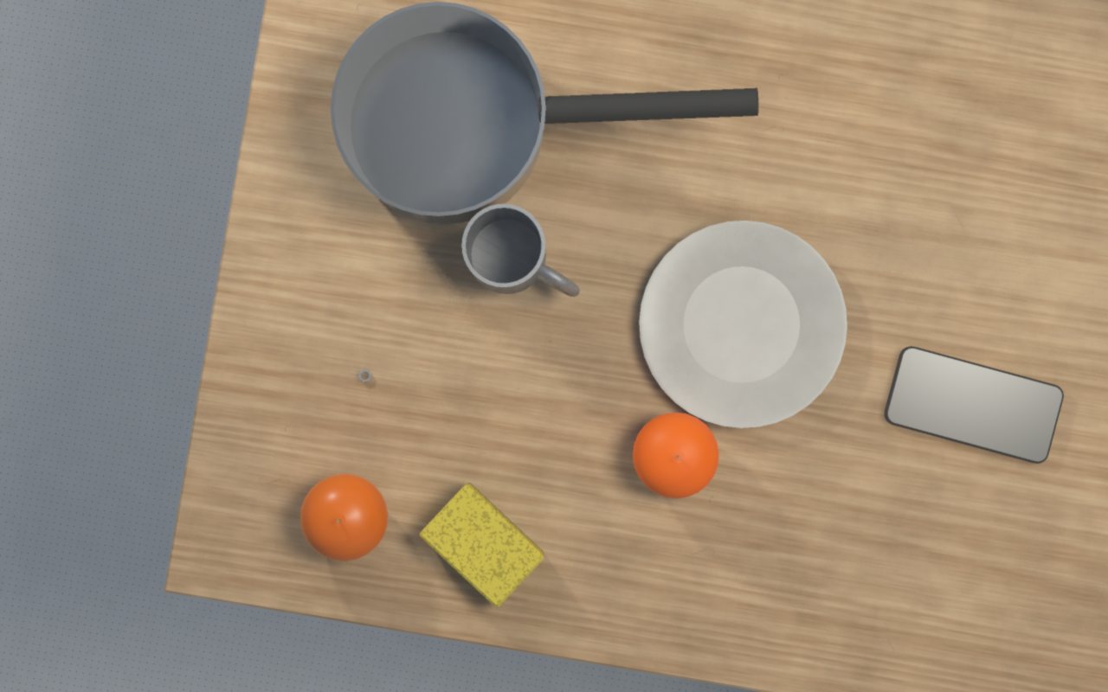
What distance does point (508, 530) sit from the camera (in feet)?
4.793

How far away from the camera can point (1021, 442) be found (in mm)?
1493

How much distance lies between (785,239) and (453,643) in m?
1.097

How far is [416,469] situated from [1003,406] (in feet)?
1.618

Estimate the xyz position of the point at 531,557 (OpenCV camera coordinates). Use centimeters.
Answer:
(-1.8, 17.3, 146.0)

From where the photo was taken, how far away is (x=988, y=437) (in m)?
1.493

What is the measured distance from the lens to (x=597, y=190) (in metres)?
1.506

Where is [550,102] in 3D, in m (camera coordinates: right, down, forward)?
(-0.003, -0.192, 1.414)

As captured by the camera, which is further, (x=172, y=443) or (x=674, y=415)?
(x=172, y=443)

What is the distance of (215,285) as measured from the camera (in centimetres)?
242.8

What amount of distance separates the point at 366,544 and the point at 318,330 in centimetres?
18.8

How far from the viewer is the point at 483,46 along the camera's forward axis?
150.6 centimetres

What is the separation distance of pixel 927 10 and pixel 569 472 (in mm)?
493

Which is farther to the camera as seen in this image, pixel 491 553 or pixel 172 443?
pixel 172 443

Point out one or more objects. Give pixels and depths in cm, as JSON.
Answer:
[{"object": "sponge", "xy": [482, 544], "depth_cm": 146.1}, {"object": "phone", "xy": [974, 405], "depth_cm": 149.3}]

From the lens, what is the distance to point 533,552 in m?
1.461

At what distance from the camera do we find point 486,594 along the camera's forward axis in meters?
1.460
